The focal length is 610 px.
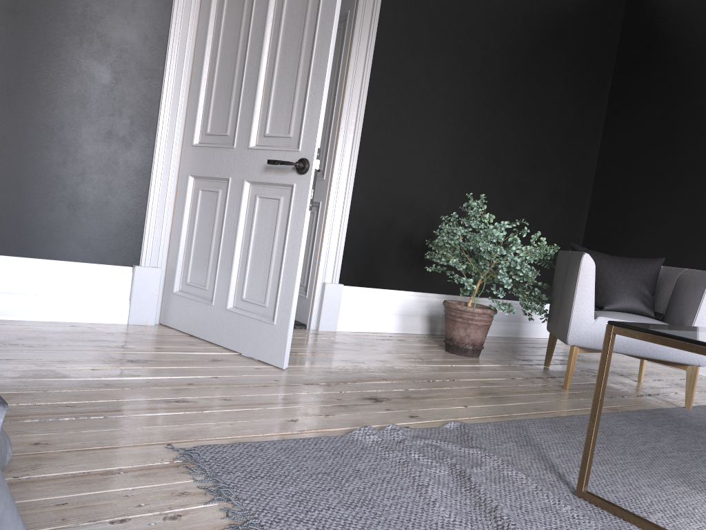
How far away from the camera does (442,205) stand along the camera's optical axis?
4821 millimetres

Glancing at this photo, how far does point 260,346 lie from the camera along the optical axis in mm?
3077

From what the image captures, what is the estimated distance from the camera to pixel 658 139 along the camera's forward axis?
213 inches

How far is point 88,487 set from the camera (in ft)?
4.91

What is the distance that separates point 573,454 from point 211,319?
6.40 feet

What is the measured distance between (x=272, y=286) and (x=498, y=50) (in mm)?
3060

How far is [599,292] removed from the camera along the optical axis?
12.4 feet

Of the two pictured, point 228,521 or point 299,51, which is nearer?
point 228,521

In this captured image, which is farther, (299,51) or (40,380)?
(299,51)

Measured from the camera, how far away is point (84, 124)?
3253mm

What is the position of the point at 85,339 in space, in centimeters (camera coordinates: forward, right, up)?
(299, -131, -30)

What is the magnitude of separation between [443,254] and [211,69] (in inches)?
82.0

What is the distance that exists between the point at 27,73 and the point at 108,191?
0.69 metres

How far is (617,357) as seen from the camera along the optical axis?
5.25 meters

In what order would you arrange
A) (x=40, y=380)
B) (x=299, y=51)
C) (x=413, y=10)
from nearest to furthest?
(x=40, y=380), (x=299, y=51), (x=413, y=10)

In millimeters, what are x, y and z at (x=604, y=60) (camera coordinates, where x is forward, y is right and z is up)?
(5723, 2353, 2028)

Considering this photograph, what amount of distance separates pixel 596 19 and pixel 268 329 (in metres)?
4.49

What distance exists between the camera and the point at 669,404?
3590 mm

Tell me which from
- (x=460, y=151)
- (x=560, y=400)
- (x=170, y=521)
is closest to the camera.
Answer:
(x=170, y=521)

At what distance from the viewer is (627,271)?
3791 mm

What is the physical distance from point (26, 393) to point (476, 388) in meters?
2.11

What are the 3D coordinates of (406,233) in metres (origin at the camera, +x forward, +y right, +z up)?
(4.65, 0.41, 0.33)

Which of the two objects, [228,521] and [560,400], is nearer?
[228,521]
